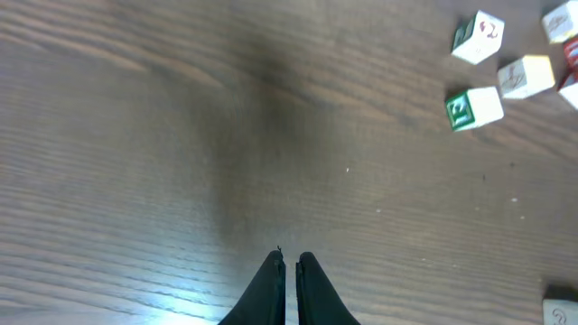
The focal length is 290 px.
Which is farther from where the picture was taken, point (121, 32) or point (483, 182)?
point (483, 182)

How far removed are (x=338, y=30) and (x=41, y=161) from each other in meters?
0.266

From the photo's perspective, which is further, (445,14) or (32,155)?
(445,14)

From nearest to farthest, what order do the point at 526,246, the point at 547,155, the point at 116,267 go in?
the point at 116,267
the point at 526,246
the point at 547,155

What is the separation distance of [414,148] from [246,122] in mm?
155

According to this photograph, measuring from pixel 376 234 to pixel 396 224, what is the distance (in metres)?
0.021

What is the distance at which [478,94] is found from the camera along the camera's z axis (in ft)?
0.846

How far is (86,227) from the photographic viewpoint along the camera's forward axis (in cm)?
20.7

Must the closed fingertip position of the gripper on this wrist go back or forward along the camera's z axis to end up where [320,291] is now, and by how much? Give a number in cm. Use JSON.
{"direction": "back", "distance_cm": 2.8}

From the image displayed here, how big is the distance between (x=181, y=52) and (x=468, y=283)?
1.043 ft

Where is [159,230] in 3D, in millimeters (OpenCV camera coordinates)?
(-97, 50, 215)

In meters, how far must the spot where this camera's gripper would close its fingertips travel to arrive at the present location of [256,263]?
0.139

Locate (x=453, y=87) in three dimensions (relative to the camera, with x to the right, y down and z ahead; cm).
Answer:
(16.3, -7.6, 29.1)

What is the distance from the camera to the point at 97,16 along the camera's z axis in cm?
23.6

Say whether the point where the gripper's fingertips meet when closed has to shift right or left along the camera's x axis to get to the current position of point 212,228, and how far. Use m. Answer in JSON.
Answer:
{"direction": "left", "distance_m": 0.059}

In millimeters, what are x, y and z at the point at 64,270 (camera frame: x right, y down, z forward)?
(-155, 74, 199)

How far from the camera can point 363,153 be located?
25.9 centimetres

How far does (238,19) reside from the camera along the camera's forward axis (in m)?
0.259

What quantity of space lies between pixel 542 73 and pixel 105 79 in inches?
15.21

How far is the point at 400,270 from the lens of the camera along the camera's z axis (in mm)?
246

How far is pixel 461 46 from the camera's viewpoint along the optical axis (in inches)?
11.18

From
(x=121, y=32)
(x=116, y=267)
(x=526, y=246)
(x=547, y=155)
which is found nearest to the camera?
(x=116, y=267)

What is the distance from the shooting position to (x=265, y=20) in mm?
264

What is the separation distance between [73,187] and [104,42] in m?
0.117

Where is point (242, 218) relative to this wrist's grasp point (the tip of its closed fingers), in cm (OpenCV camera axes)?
(-3.7, 1.0, 13.3)

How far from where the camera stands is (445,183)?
0.884ft

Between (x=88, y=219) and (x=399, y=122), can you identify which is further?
(x=399, y=122)
